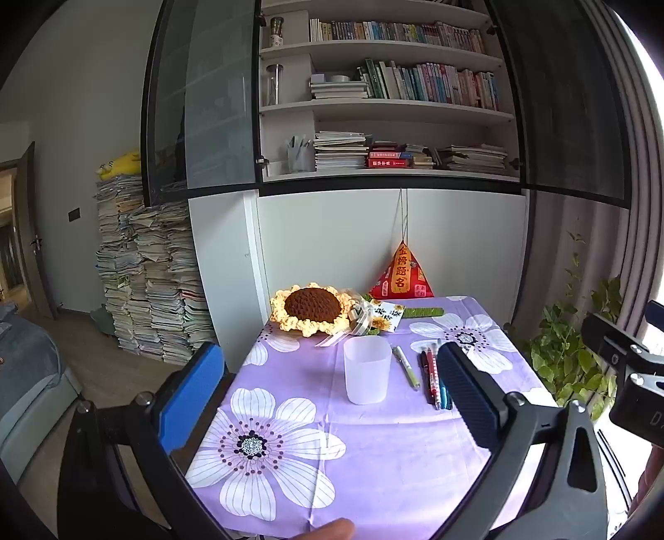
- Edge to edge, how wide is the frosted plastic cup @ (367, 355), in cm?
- ~6.6 centimeters
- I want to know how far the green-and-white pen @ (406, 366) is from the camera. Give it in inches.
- ~17.5 inches
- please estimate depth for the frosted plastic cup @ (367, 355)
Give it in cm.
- ~39.7 centimeters
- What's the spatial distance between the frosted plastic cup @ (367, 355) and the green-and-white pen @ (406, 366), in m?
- ~0.104 meters
